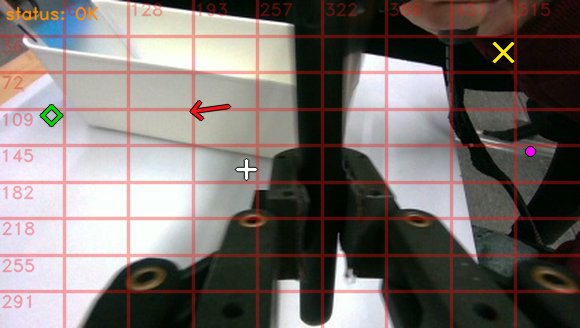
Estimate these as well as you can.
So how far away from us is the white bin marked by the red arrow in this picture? Approximately 0.255 m
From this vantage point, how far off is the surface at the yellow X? Approximately 0.249 m
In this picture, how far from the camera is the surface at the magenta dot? Approximately 1.163 m
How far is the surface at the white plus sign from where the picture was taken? Approximately 0.284 m
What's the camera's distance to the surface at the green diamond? Approximately 0.319 m
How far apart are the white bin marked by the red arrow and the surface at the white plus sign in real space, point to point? Approximately 0.072 m
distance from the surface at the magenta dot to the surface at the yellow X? Approximately 1.197 m
